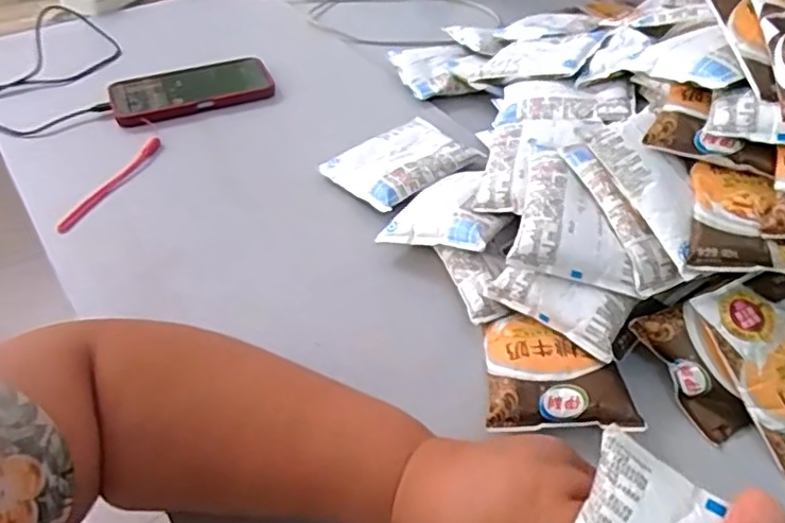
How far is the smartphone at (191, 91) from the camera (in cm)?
71.3
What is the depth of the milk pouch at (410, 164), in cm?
61.5
